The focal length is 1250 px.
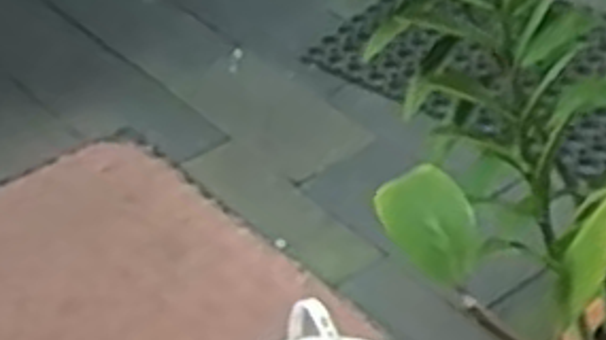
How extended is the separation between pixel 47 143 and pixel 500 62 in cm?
104.7

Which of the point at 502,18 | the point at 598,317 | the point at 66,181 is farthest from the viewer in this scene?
the point at 66,181

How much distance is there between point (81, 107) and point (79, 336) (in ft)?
1.491

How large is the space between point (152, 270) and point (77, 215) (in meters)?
0.115

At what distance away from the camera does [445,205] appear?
2.206ft

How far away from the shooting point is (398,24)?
822 millimetres

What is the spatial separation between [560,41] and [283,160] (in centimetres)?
83.9

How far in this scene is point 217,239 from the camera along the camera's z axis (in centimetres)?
147.7

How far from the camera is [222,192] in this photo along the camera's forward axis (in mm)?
1570

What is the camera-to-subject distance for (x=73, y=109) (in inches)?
68.96

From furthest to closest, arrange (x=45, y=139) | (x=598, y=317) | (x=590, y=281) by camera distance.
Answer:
(x=45, y=139) → (x=598, y=317) → (x=590, y=281)

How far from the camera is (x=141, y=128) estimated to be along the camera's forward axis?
171.1 cm

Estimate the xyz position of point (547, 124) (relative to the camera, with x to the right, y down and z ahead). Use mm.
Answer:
(151, -29, 791)

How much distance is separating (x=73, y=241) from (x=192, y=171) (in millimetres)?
197

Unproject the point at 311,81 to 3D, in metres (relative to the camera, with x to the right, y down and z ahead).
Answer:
(0.011, -0.122, 1.729)

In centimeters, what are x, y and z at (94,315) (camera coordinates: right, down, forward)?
(-23.8, 16.7, 141.4)

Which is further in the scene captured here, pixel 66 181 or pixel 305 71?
pixel 305 71

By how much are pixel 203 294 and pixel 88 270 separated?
0.489ft

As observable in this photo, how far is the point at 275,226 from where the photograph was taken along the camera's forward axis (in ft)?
5.073

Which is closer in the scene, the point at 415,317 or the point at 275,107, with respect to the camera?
the point at 415,317

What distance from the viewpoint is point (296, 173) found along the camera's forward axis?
1585mm

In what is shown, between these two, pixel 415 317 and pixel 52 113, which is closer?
pixel 415 317

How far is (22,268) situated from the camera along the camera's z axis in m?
1.399
